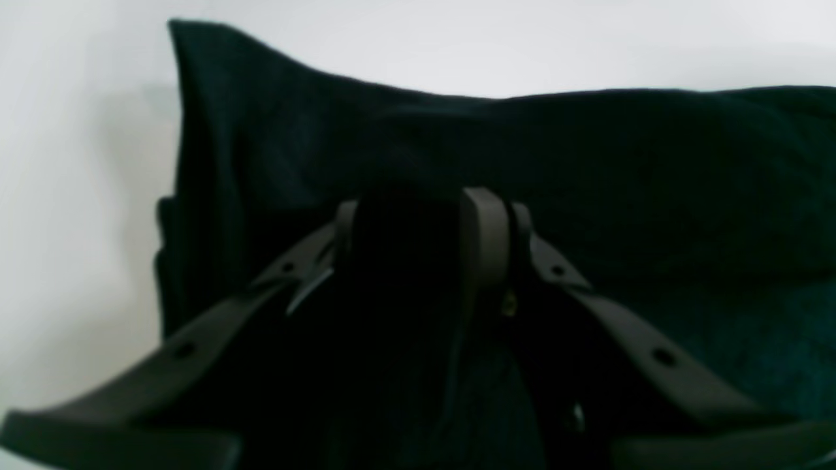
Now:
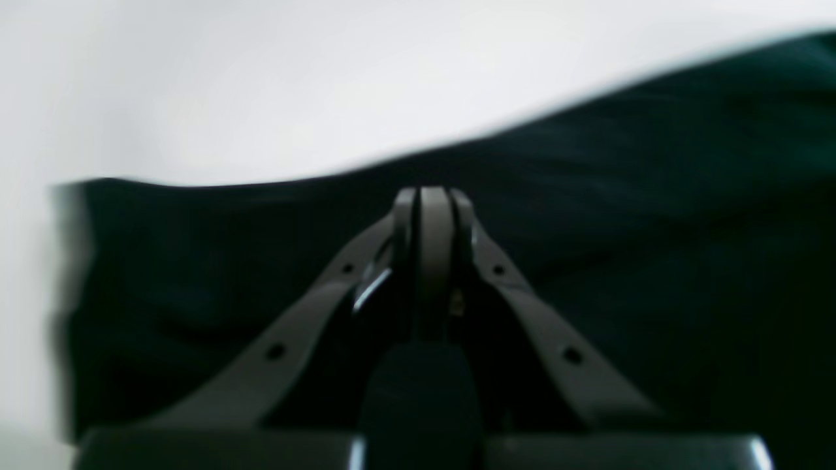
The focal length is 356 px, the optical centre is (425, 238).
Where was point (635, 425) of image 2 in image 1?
on the gripper
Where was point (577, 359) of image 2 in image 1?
on the gripper
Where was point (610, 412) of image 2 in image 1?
on the gripper
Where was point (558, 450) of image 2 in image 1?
on the gripper
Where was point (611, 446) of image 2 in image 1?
on the gripper
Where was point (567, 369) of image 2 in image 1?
on the gripper
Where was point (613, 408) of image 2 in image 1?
on the gripper
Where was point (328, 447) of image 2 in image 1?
on the gripper
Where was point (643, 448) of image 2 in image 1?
on the gripper
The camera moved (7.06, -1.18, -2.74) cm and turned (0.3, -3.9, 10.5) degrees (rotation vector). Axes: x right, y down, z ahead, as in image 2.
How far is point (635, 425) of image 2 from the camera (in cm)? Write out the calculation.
Match in image 1: it moves with the camera, so can't triangulate
Estimated depth ~ 4.8 cm
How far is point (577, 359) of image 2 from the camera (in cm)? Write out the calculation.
Match in image 1: it moves with the camera, so can't triangulate
Estimated depth ~ 6.1 cm
